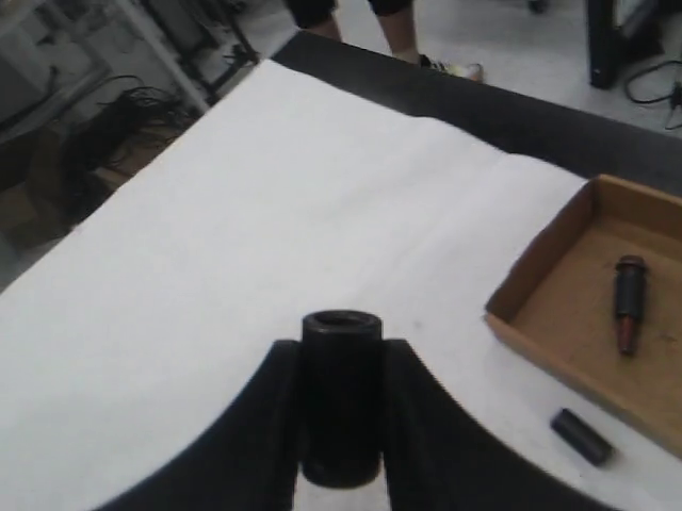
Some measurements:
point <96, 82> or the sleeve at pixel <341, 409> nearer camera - The sleeve at pixel <341, 409>.
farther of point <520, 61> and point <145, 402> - Point <520, 61>.
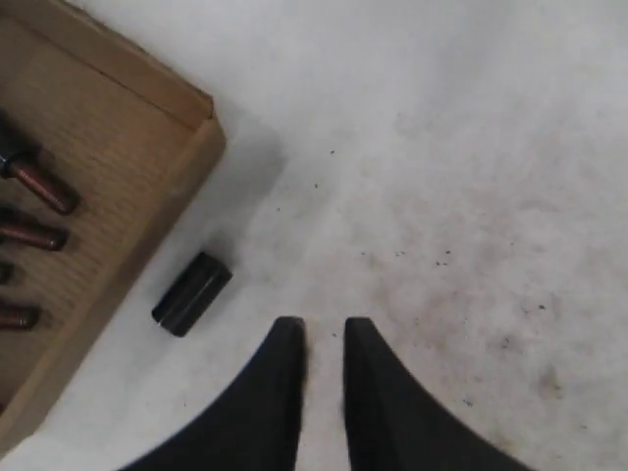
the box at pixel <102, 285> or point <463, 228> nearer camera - The box at pixel <102, 285>.
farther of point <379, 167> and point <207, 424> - Point <379, 167>.
